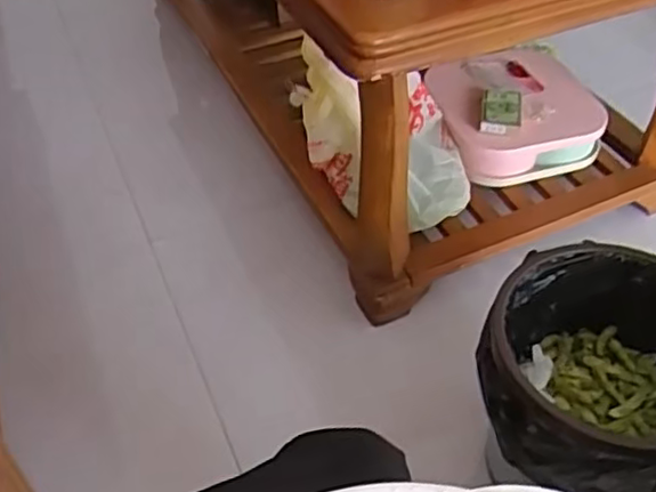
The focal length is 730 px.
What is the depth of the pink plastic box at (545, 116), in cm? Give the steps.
Edges: (450, 136), (601, 101)
Real size ≈ 24.2 cm
Apparent size = √((601 - 450)² + (136 - 101)²) = 155 px
Distance from the camera = focal length × real size / apparent size = 730 × 24.2 / 155 = 114.0 cm
